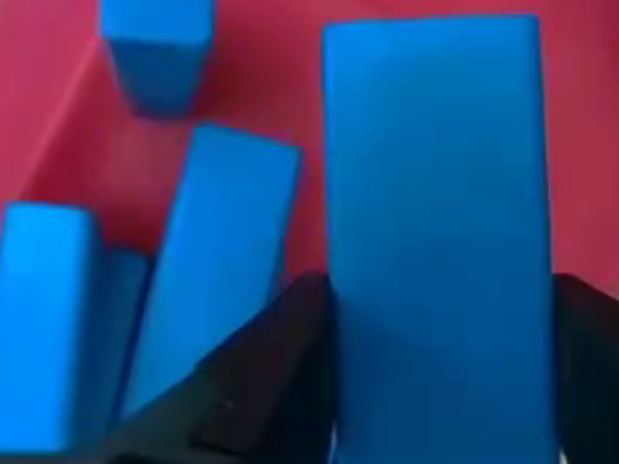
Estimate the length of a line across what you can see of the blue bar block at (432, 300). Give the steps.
Real size ≈ 2.7 cm
Endpoints: (337, 305), (548, 296)
Size in the image = √((548 − 337)² + (305 − 296)²) = 211 px
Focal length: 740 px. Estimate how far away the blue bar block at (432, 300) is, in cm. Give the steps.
Depth = focal length × real size ÷ size in the image = 740 × 2.7 ÷ 211 = 9.5 cm
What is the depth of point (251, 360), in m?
0.07
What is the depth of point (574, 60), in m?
0.16
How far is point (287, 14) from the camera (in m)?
0.19
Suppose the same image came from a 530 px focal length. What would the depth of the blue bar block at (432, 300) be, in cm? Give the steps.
Depth = focal length × real size ÷ size in the image = 530 × 2.7 ÷ 211 = 6.8 cm
